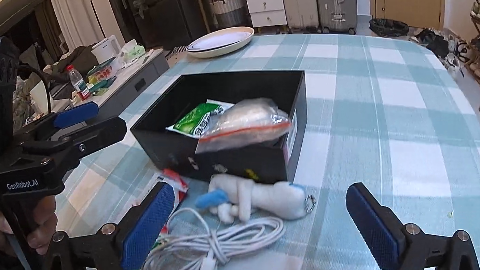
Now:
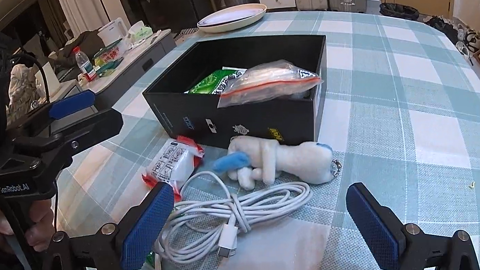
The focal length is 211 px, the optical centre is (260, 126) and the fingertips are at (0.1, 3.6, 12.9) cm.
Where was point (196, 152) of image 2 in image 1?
[180, 187]
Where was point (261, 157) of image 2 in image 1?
[238, 196]
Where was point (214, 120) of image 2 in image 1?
[196, 158]
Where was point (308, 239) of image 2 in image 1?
[283, 269]
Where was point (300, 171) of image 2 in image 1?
[274, 209]
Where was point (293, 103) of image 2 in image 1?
[265, 149]
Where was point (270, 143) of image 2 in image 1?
[246, 183]
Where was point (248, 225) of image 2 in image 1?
[225, 258]
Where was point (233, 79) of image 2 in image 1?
[215, 115]
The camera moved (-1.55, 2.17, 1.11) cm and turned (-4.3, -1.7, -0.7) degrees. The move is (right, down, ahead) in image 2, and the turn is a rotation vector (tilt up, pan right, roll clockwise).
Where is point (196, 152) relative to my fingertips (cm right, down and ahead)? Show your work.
Same point in image 1: (180, 187)
Lens distortion: too large to triangulate
Estimated depth ~ 19.5 cm
Right of the camera ~ -6.2 cm
Down from the camera ~ 2.5 cm
Offset = (right, down, depth) - fingertips = (-6.2, 2.5, 19.5) - (0.1, 3.6, 12.9) = (-6.3, -1.1, 6.6) cm
If I closed now, would that point be between the fingertips? no
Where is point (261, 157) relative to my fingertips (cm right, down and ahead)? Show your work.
Same point in image 1: (238, 196)
Lens distortion: too large to triangulate
Estimated depth ~ 16.9 cm
Right of the camera = (x - centre x) * depth / focal length = (261 - 260) * 16.9 / 211 = 0.1 cm
Down from the camera = (y - centre y) * depth / focal length = (157 - 126) * 16.9 / 211 = 2.5 cm
Offset = (right, down, depth) - fingertips = (0.1, 2.5, 16.9) - (0.1, 3.6, 12.9) = (0.0, -1.1, 4.0) cm
If I closed now, would that point be between the fingertips? no
